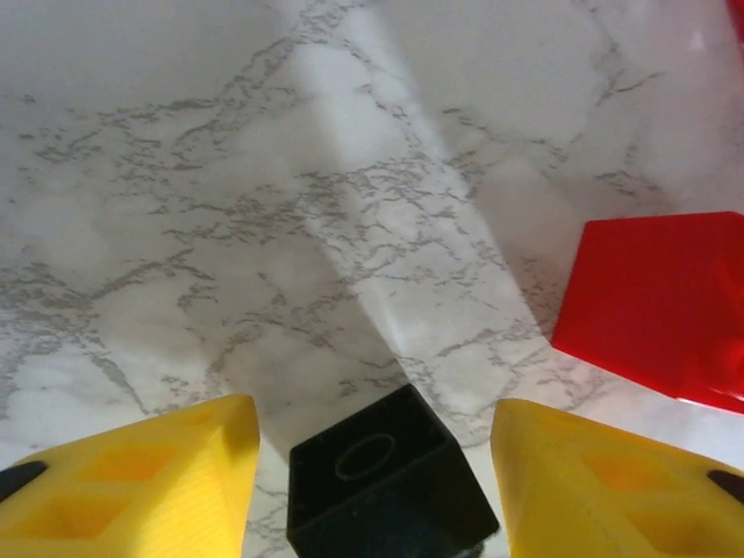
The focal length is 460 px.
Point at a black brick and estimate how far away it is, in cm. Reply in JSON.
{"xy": [390, 481], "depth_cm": 7.4}
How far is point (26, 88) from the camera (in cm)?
8.8
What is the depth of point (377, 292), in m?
0.102
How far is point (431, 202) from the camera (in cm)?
10.2
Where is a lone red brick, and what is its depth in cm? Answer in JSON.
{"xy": [657, 302], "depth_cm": 8.1}
